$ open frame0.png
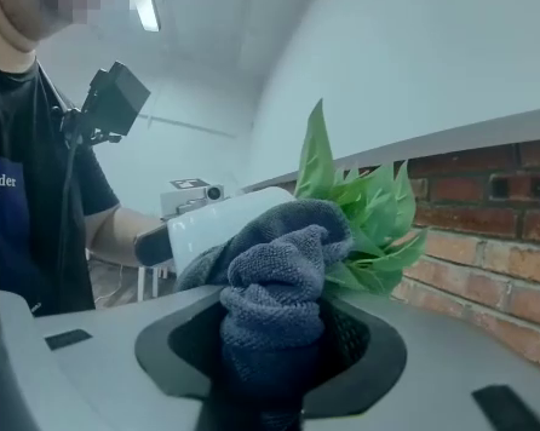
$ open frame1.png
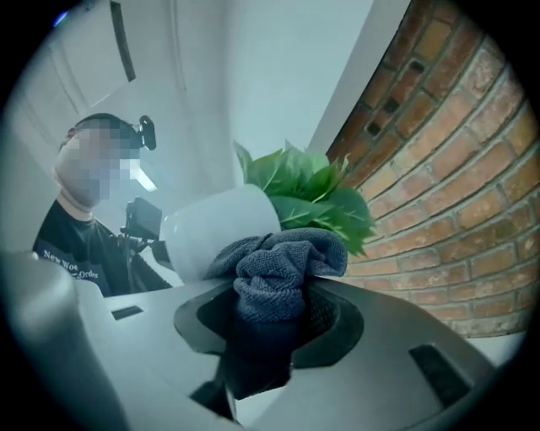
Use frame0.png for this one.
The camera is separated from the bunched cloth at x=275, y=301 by 0.08m.
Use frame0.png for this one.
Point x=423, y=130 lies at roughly 0.23m from the camera.
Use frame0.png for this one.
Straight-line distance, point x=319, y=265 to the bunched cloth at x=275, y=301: 0.03m.
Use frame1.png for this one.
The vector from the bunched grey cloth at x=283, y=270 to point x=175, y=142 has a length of 2.46m.
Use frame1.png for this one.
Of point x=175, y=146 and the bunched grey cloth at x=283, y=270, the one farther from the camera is point x=175, y=146.
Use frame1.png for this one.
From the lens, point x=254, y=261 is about 0.07m away.
